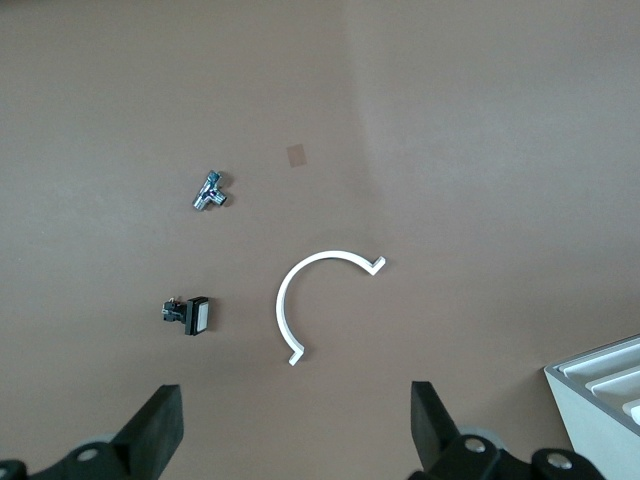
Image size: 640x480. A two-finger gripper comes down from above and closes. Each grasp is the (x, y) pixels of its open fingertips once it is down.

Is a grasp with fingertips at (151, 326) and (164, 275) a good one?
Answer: No

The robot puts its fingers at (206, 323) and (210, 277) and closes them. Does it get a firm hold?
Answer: No

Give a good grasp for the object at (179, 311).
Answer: [[185, 336], [187, 290]]

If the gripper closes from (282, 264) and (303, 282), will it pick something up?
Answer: Yes

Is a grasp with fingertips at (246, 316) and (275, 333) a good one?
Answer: No

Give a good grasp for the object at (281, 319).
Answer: [[285, 265], [301, 279]]

